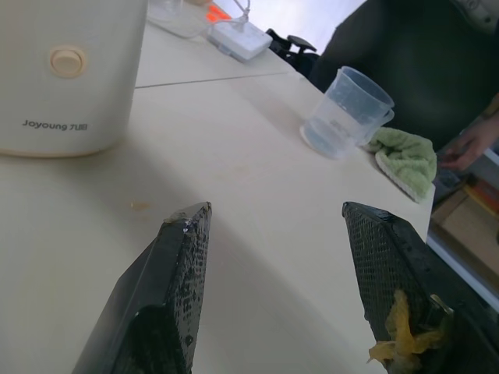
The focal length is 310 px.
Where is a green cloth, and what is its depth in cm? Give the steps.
Location: (406, 157)
Opposite edges: (389, 177), (424, 138)
Size in the image = sqrt((424 - 389)^2 + (177 - 138)^2) = 52 px
Physical size: about 8.7 cm
Depth = focal length * physical size / size in the image = 310 * 8.7 / 52 = 51.9 cm
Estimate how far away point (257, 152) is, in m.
0.368
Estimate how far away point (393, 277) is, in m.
0.070
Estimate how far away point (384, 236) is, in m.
0.075
